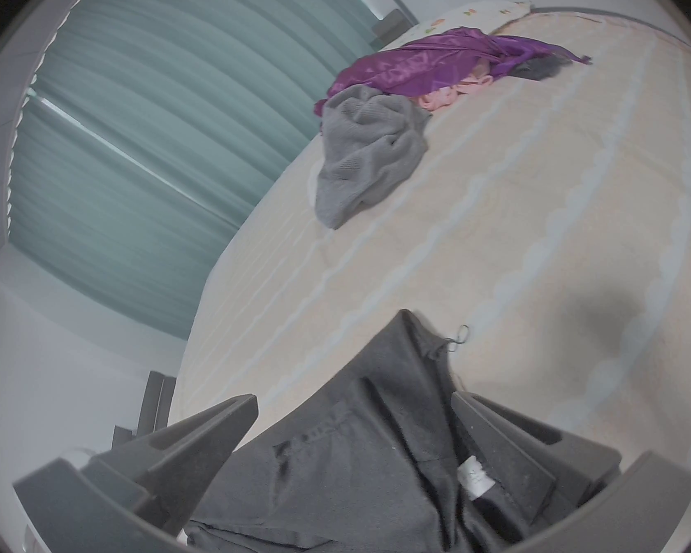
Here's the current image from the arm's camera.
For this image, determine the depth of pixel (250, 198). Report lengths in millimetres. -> It's about 1367 millimetres away.
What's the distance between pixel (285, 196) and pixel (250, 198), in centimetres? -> My estimate is 88.6 centimetres.
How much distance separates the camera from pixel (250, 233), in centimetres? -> It's roughly 80.3 centimetres from the lens.
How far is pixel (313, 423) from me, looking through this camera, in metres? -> I'd estimate 0.161 metres.
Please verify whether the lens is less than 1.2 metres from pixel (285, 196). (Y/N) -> Y
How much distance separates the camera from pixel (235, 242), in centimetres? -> Roughly 101.2 centimetres from the viewpoint.
